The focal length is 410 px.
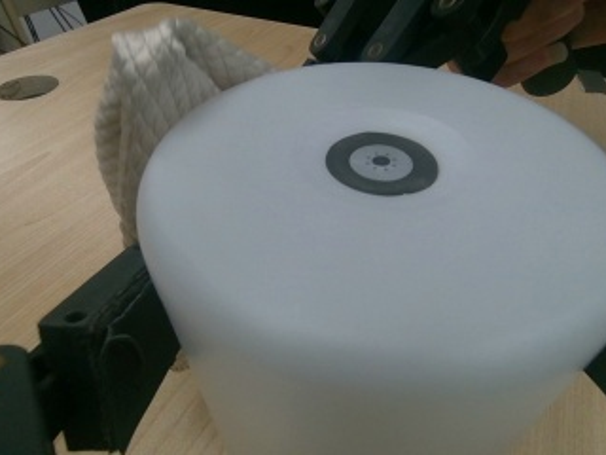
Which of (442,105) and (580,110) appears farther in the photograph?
(580,110)

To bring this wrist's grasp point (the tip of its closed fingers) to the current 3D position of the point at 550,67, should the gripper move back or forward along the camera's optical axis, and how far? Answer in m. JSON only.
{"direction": "forward", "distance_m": 0.058}

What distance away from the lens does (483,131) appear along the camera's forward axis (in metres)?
0.070

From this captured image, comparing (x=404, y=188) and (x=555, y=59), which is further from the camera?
(x=555, y=59)

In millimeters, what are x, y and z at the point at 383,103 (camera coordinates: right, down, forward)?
(15, -23, 77)

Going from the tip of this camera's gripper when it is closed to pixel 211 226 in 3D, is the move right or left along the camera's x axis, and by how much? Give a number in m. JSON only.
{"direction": "left", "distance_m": 0.026}

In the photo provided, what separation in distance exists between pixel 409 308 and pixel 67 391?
0.174 ft

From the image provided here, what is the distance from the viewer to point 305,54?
415mm

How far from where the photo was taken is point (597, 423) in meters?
0.152

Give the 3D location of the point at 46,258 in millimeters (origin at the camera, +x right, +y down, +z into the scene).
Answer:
(-133, 16, 218)

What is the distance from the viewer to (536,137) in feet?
0.225

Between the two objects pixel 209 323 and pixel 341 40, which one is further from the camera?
pixel 341 40

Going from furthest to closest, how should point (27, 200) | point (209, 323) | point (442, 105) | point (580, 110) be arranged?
point (580, 110) → point (27, 200) → point (442, 105) → point (209, 323)

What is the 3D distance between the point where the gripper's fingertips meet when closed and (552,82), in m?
0.140

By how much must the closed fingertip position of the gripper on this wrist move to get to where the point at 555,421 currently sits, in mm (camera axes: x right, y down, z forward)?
(83, 67, 40)

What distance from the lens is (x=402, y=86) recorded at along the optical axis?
8.1cm

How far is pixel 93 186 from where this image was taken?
26.1 cm

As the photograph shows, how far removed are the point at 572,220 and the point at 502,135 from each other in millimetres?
22

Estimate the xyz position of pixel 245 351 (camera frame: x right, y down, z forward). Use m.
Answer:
(-0.006, 0.014, 0.046)

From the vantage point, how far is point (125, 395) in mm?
67

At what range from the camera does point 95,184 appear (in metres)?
0.262

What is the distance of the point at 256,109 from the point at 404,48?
7.0cm

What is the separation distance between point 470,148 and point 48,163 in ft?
0.955

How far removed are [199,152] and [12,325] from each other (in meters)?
0.177

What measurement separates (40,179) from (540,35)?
286 millimetres

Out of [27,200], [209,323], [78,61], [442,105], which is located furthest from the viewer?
[78,61]

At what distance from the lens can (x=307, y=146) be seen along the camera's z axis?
0.066 metres
